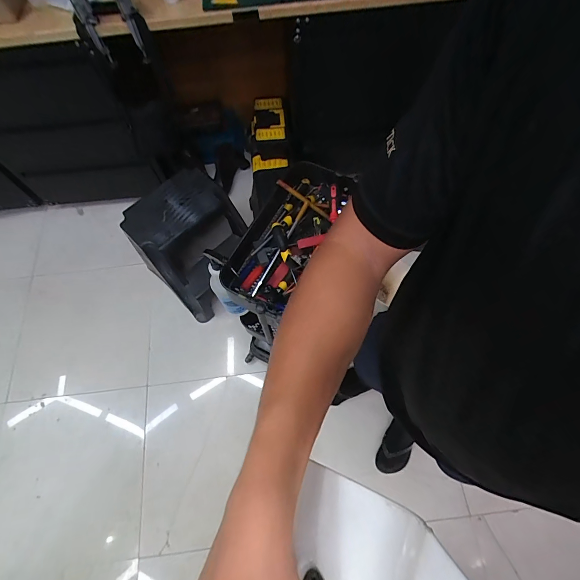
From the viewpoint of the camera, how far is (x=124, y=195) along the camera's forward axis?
178.7cm

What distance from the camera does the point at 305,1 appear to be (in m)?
0.997

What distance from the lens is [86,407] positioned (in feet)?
4.608

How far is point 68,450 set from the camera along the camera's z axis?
53.29 inches

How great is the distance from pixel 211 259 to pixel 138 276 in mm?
970

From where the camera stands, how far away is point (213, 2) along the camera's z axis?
40.82 inches

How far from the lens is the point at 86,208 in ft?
5.835

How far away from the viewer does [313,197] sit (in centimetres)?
90.9

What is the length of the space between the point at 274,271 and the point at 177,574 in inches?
45.01

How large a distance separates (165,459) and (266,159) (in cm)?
140.5

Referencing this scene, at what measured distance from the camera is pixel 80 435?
53.97 inches

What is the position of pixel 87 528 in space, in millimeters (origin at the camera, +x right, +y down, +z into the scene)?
(-777, 915, 1281)

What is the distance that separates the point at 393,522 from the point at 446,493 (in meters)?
1.359

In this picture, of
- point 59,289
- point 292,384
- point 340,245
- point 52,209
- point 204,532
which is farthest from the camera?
point 52,209

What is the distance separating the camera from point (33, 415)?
136.2 cm

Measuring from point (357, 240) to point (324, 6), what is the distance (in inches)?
42.80

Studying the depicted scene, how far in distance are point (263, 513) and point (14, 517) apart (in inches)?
65.14

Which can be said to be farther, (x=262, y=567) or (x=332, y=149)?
(x=332, y=149)

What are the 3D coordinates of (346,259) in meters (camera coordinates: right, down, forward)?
(0.050, -0.027, 0.298)

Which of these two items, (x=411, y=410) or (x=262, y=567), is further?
(x=411, y=410)

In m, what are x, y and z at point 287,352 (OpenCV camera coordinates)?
(-0.002, 0.051, 0.270)

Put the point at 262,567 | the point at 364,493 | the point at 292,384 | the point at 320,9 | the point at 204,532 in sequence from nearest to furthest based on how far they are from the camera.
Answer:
the point at 262,567 → the point at 364,493 → the point at 292,384 → the point at 320,9 → the point at 204,532

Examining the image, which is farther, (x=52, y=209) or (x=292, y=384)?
(x=52, y=209)
